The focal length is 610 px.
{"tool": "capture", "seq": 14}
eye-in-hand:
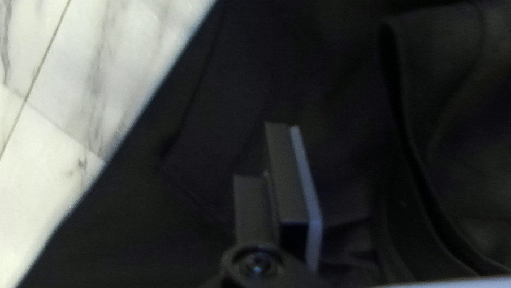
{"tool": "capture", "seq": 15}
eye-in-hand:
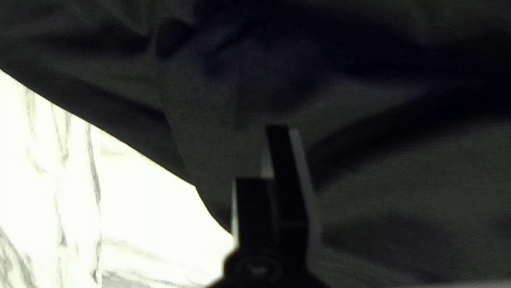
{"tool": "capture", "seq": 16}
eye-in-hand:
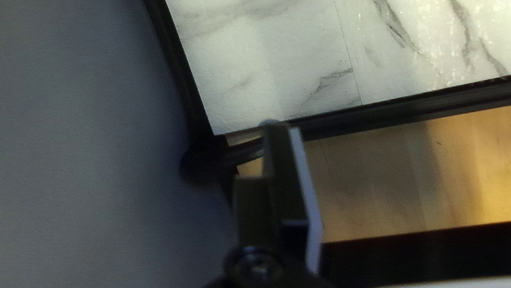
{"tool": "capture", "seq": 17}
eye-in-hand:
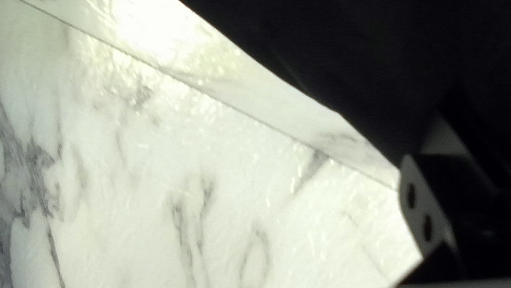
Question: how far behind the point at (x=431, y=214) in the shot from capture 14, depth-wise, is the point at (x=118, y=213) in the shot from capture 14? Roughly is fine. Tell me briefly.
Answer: Something like 7 cm.

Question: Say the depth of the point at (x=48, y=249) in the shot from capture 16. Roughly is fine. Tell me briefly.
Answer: The point at (x=48, y=249) in the shot from capture 16 sits about 42 cm away.

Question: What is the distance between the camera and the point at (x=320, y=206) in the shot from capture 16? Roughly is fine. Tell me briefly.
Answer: Roughly 68 cm from the viewpoint.

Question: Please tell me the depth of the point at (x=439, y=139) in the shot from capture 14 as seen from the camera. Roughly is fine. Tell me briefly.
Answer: Roughly 22 cm from the viewpoint.

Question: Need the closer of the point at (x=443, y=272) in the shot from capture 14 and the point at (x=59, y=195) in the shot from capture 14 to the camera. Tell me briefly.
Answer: the point at (x=443, y=272) in the shot from capture 14

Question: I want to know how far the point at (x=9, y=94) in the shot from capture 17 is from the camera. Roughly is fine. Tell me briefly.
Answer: Looks like 30 cm.

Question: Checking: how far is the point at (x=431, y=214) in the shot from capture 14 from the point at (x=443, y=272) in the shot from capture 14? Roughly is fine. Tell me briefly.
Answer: It's about 3 cm.

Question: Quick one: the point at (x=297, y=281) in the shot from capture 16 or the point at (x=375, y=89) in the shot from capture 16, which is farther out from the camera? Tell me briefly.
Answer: The point at (x=375, y=89) in the shot from capture 16, by depth.

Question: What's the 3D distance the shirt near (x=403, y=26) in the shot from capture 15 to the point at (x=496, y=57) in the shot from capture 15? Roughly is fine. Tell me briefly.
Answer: Just about 3 cm.

